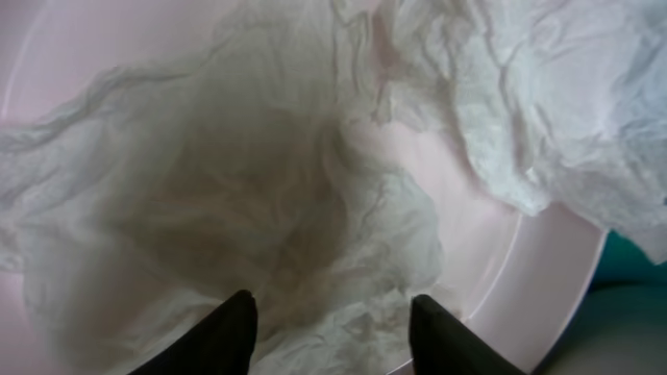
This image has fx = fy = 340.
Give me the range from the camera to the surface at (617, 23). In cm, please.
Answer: Roughly 8.0 cm.
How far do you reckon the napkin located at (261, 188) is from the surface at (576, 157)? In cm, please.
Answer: Roughly 8.9 cm.
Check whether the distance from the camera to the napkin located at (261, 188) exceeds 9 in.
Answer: No.
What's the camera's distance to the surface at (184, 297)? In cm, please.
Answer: Roughly 10.4 cm.
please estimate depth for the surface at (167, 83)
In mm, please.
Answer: Roughly 92 mm.
